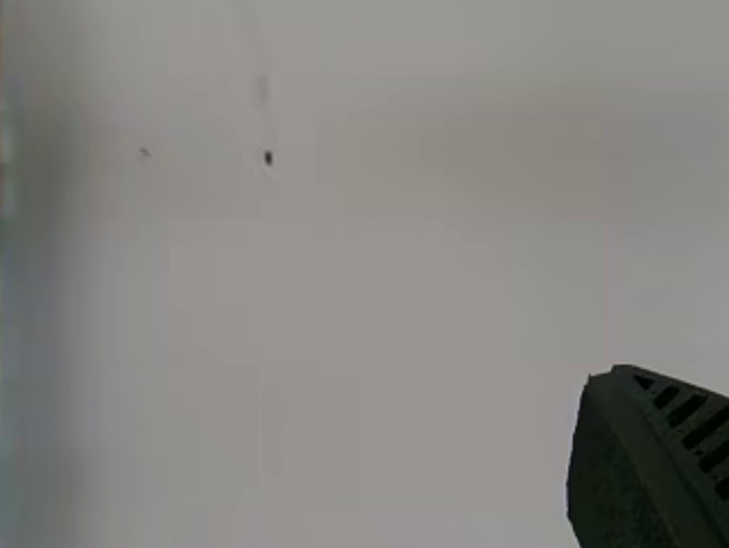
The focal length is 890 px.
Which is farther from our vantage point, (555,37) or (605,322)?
(555,37)

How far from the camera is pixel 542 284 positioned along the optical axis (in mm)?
412

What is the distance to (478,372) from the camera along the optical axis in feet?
1.301

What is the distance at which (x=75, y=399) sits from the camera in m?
0.377

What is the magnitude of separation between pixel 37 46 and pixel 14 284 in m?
0.121

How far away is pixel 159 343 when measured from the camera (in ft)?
1.271

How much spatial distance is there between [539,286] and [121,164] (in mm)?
203

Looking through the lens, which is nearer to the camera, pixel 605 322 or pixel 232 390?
pixel 232 390

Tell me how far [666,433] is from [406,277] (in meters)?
0.309

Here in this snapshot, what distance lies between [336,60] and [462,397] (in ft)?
0.576

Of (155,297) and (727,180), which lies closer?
(155,297)

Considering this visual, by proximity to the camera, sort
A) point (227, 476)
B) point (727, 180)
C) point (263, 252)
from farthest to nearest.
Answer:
point (727, 180), point (263, 252), point (227, 476)

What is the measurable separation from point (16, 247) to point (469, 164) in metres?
0.215

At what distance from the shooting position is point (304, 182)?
41.7 cm

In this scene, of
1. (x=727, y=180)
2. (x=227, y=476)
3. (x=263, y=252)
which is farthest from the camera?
(x=727, y=180)

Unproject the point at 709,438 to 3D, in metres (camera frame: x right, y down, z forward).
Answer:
(0.038, 0.018, 0.098)

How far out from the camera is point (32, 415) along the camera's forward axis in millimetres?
373

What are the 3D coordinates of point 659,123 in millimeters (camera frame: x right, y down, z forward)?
(144, -73, 443)

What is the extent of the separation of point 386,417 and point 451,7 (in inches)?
8.27

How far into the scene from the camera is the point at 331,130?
42.6 centimetres

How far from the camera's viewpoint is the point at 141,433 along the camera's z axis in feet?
1.230

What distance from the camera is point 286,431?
1.249 feet

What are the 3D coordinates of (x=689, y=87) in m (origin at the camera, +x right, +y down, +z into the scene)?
(0.160, -0.092, 0.450)
